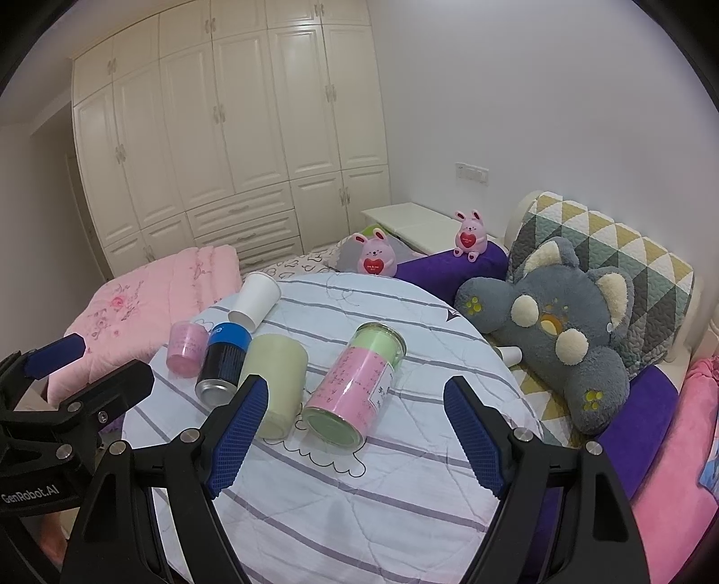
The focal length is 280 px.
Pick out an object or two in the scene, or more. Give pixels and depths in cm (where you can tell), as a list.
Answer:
- pink-green jar [354,382]: 25.7 cm
- patterned pillow [619,251]
- grey plush cat [557,327]: 58.0 cm

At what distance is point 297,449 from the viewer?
0.858ft

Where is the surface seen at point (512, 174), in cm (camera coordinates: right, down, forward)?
(69.4, -58.7, 97.3)

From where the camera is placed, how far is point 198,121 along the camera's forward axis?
132.2 centimetres

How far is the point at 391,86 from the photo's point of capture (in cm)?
148.3

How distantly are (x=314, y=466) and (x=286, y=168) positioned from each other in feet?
6.372

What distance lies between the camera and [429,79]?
114.2 centimetres

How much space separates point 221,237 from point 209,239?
94mm

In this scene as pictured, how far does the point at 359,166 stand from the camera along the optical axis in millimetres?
1927

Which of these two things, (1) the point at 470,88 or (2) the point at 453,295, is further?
(1) the point at 470,88

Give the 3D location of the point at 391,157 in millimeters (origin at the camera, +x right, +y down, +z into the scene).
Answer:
(281, -1147, 1881)

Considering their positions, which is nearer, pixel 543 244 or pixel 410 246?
pixel 543 244

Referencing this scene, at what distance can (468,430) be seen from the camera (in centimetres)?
8.7

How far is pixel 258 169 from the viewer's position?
1680 mm

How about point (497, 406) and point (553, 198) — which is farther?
point (553, 198)

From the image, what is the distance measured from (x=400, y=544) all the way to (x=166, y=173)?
214.7 centimetres

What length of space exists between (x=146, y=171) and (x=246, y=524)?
6.904ft

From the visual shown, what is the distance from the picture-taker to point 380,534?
0.178 metres
